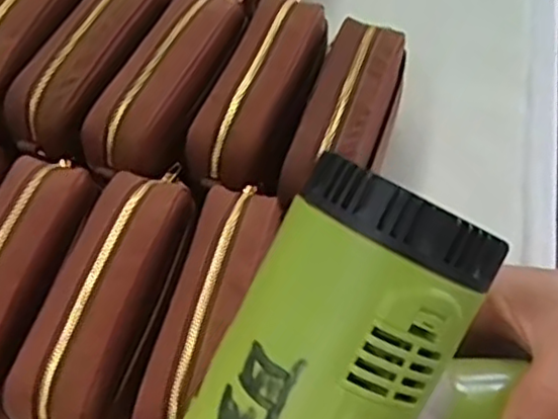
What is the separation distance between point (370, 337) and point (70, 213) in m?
0.337

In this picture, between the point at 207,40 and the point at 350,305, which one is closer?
the point at 350,305

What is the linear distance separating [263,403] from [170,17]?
42.4 centimetres

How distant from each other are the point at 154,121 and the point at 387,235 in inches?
13.67

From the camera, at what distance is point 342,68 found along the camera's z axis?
54.6 centimetres

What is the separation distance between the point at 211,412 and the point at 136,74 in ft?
1.205

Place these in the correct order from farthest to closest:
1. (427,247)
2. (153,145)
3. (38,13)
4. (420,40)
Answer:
1. (420,40)
2. (38,13)
3. (153,145)
4. (427,247)

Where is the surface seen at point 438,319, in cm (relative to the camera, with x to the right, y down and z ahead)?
(4.7, 3.2, 20.9)

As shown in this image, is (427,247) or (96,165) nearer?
(427,247)

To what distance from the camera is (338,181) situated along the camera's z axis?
216mm

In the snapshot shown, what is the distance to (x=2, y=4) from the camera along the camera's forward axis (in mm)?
578

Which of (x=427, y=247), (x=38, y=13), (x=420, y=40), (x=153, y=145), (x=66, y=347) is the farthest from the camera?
(x=420, y=40)

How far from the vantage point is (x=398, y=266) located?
0.670 ft

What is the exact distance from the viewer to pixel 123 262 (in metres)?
0.465

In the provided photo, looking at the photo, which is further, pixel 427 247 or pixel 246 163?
pixel 246 163

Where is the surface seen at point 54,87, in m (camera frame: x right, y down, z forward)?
(-0.168, -0.091, 0.542)

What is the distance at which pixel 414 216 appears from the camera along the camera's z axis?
20.7 centimetres

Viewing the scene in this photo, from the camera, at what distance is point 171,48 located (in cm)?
55.2

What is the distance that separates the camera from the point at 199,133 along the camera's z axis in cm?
52.8

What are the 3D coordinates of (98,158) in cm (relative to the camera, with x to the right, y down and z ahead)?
(-13.4, -3.8, 53.5)

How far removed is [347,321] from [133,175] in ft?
1.113

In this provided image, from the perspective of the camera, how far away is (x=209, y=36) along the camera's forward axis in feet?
1.838

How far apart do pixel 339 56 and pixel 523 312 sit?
1.077 feet
